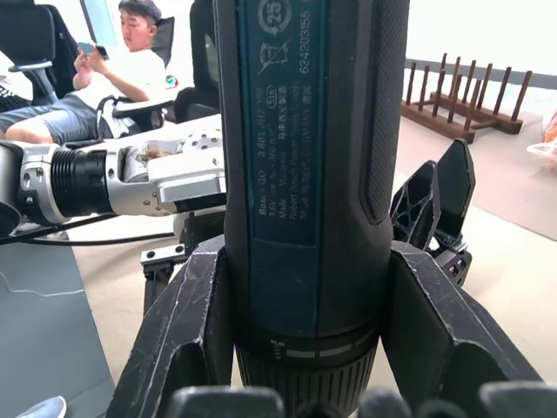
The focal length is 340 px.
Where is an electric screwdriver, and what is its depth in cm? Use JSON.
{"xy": [312, 69], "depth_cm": 5.7}
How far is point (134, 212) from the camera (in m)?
0.272
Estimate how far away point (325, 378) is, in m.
0.077
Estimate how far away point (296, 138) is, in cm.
6.0
